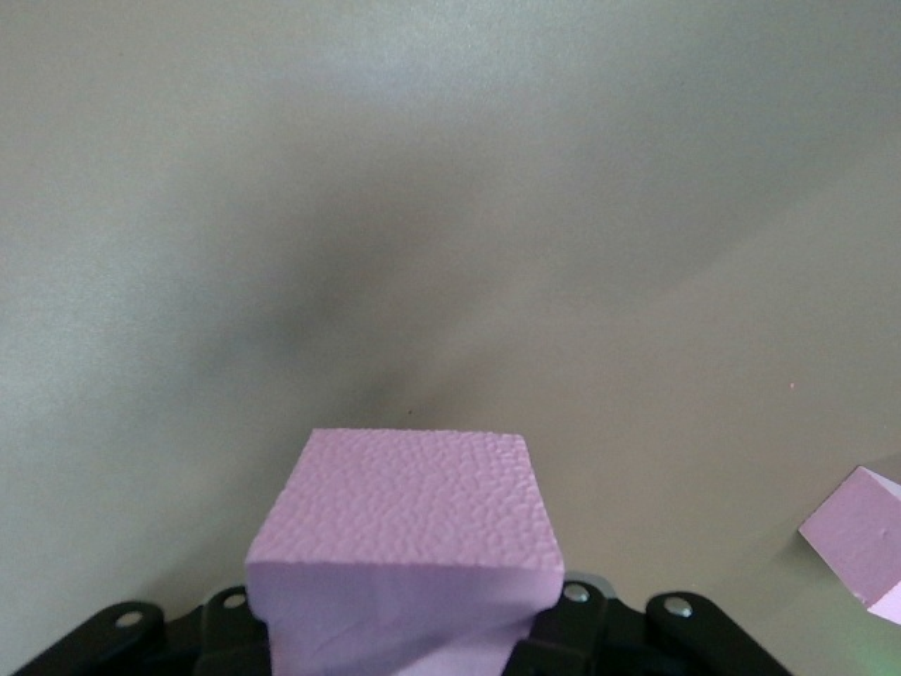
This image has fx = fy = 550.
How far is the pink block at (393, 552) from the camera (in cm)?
10.6
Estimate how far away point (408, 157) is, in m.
0.250
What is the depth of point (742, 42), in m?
0.240
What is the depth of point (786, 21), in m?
0.237
